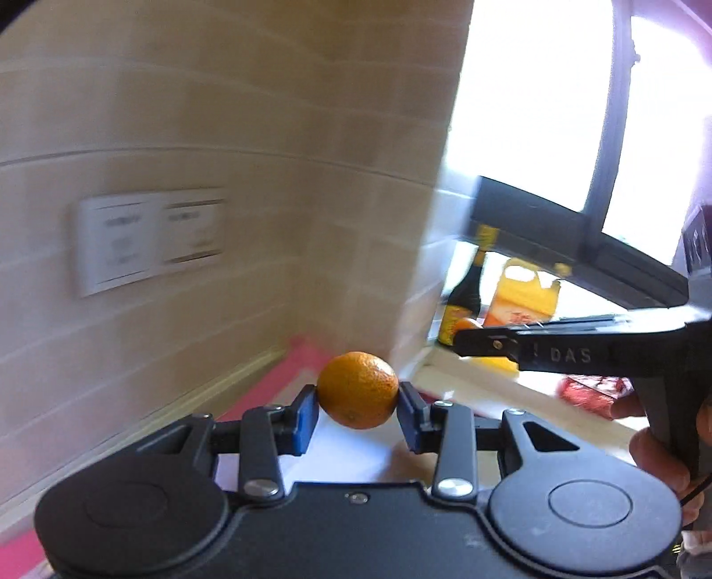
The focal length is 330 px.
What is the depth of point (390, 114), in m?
0.360
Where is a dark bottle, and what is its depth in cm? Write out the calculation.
Pixel: (463, 302)
Edge pixels: (451, 291), (480, 301)
Span in pixels = √((480 − 451)² + (301 − 291)²) = 31 px
Actual span ≈ 6.2 cm
Distance = focal length × actual span / span in pixels = 330 × 6.2 / 31 = 66.0 cm
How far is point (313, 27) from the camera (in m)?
0.309
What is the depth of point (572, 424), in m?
0.575
